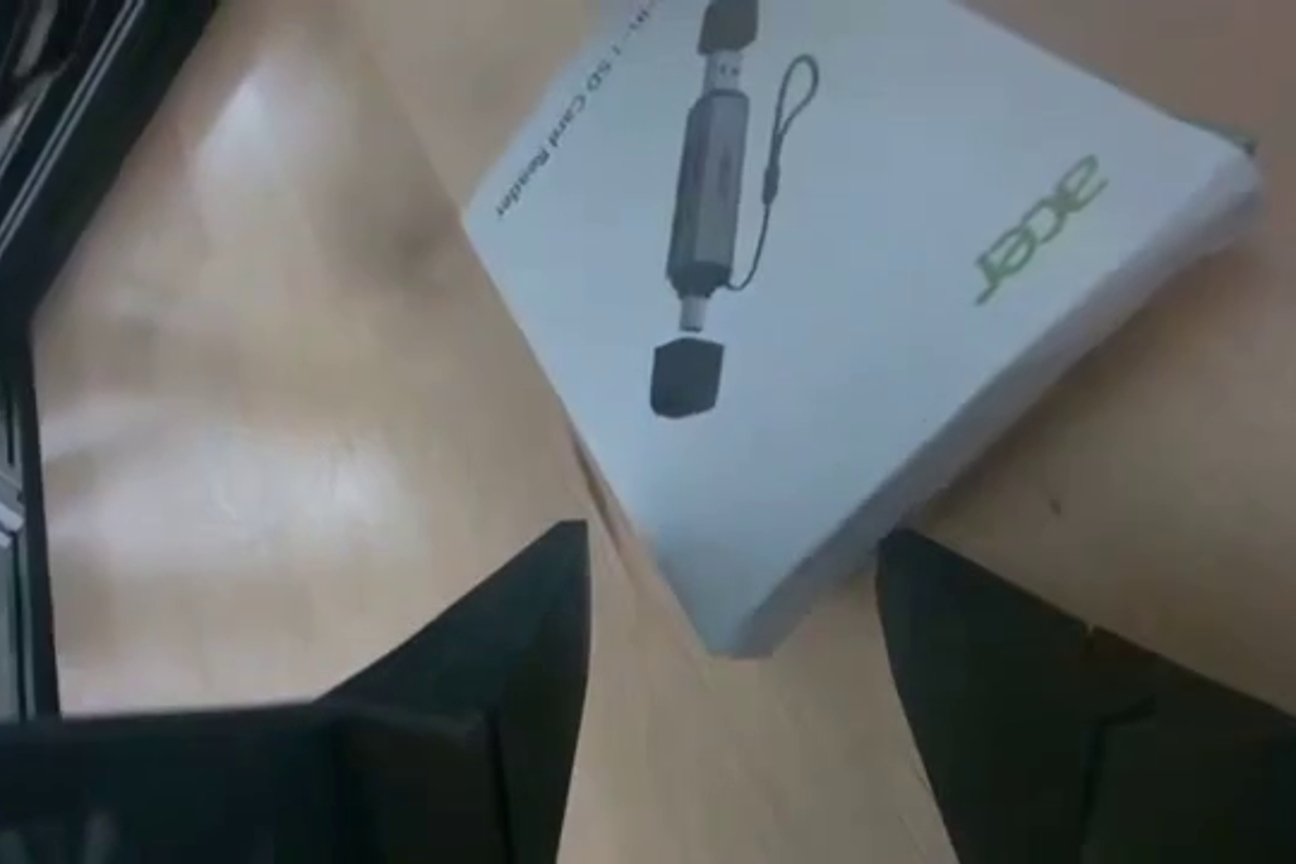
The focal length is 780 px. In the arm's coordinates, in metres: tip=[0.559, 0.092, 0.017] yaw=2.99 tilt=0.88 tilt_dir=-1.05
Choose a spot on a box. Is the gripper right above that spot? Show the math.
Box: at (757, 630)
Where the gripper would land: (771, 565)
Error right in the picture ~ -0.005 m
Error up in the picture ~ -0.008 m
Picture right, in the arm's axes = (cos(yaw), sin(yaw)) = (cos(2.99), sin(2.99)) = (-0.989, 0.151)
Picture up, in the arm's axes = (-sin(yaw), cos(yaw)) = (-0.151, -0.989)
Move = error right * picture right + error up * picture up = -0.005 * (-0.989, 0.151) + (-0.008) * (-0.151, -0.989) = (0.006, 0.007) m
New position = tip + move = (0.559, 0.092) + (0.006, 0.007) = (0.565, 0.099) m
Distance to move = sqrt(0.006**2 + 0.007**2) = 0.009 m
Lined up (within 0.02 m)? 0.009 < 0.02, so yes
